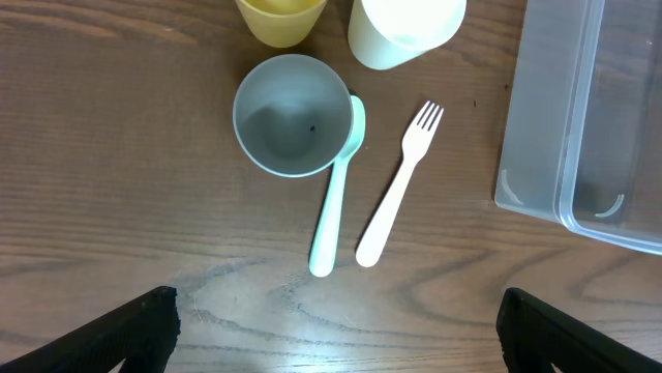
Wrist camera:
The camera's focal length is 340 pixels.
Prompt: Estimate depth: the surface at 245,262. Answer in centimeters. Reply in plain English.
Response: The surface at 245,262 has a depth from the camera of 29.3 centimetres.

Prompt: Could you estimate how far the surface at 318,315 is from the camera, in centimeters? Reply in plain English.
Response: The surface at 318,315 appears at a camera distance of 30.5 centimetres.

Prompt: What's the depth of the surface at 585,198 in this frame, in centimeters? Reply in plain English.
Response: As far as I can tell, the surface at 585,198 is 35.0 centimetres from the camera.

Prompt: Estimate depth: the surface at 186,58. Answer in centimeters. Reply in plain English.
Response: The surface at 186,58 sits 27.8 centimetres from the camera.

